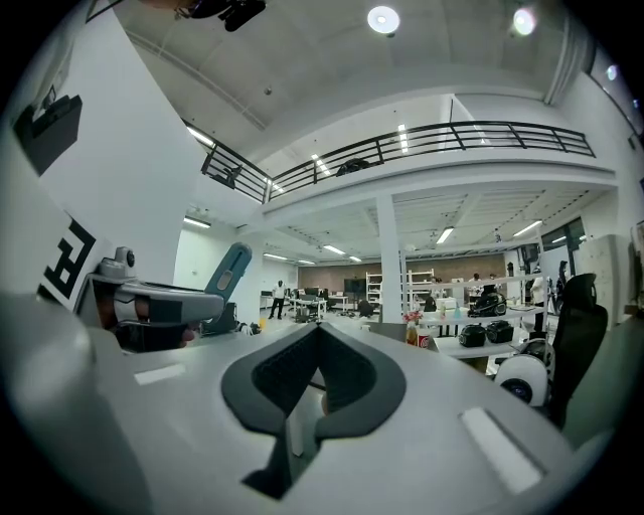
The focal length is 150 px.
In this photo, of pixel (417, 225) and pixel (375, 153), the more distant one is pixel (417, 225).
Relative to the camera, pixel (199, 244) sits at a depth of two hundred eighty-eight centimetres.
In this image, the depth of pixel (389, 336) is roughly one hundred seven centimetres.
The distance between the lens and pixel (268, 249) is five hundred thirty-eight centimetres.
